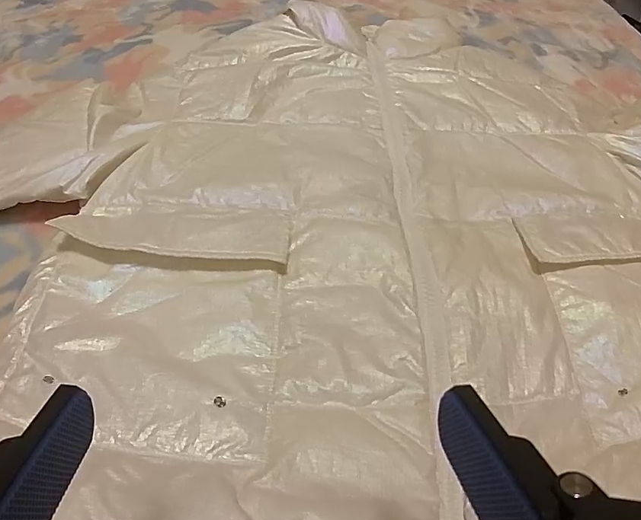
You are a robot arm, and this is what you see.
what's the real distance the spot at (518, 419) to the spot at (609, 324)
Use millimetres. Approx. 113 mm
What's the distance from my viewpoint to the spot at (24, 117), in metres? Approx. 0.480 m
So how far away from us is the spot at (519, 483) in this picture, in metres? Approx. 0.081 m
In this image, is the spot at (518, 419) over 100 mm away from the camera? Yes
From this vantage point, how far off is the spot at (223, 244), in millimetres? Approx. 311 mm
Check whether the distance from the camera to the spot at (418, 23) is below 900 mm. Yes
